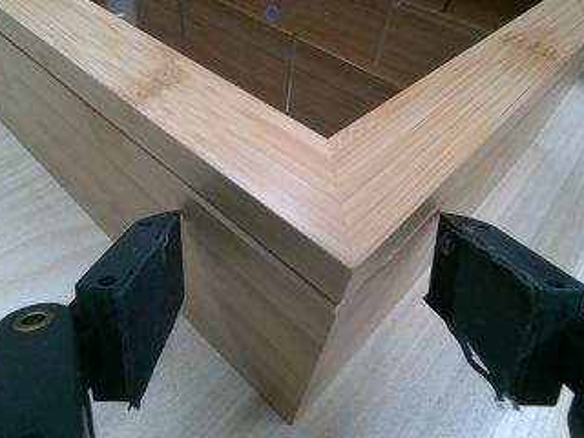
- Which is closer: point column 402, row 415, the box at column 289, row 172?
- The box at column 289, row 172
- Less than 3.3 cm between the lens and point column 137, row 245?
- No
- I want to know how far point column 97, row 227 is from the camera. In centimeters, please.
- About 17.6 cm
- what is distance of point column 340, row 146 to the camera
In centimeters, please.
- About 8.4 cm
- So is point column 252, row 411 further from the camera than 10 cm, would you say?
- Yes
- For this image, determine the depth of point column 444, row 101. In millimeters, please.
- About 100 mm
